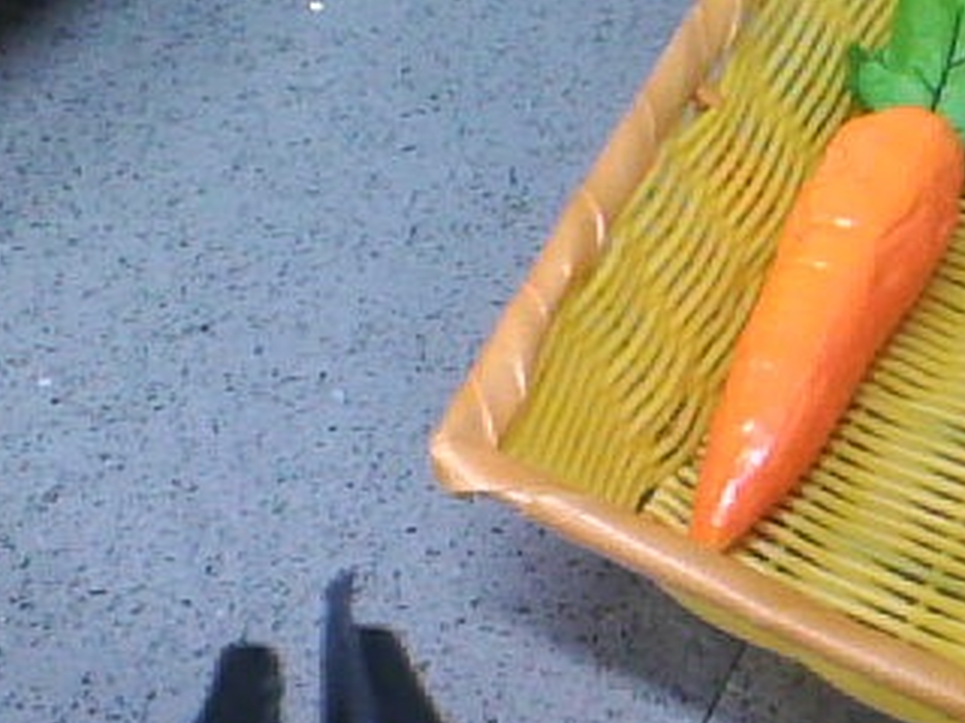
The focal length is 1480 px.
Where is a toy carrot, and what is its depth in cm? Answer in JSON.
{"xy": [870, 230], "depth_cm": 36.9}
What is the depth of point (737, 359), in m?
0.360
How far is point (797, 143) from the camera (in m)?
0.412
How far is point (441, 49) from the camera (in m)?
0.489
